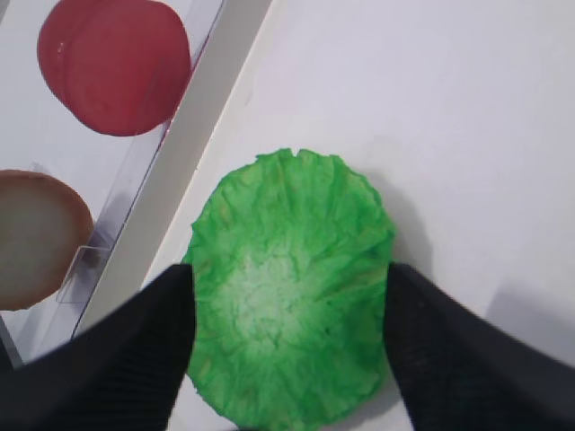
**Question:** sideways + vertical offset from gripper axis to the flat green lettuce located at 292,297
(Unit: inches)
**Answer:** 0.1 to the right / 1.5 down

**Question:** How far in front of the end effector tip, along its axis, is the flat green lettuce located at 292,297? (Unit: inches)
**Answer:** 2.1

